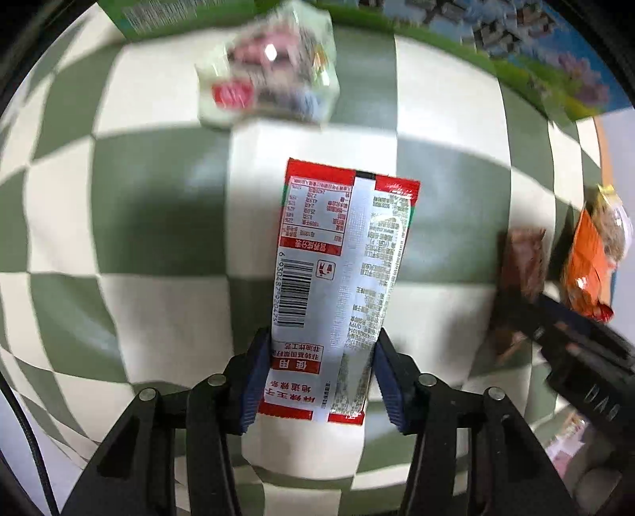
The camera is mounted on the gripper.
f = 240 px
* **pixel 383,335 depth:** 4.0 inches
* **estimated 3D distance, pixel 395,226 to pixel 226,158:** 3.0 inches
* **pixel 406,264 depth value:** 4.3 inches
* **farther one between pixel 145,236 and pixel 453,321:** pixel 453,321
* **pixel 395,226 z-depth:** 3.7 inches
* **camera-to-pixel 431,257 distance:** 4.4 inches
* **real distance pixel 383,335 to pixel 453,321:** 2.0 inches
* **range to pixel 226,158:** 3.6 inches
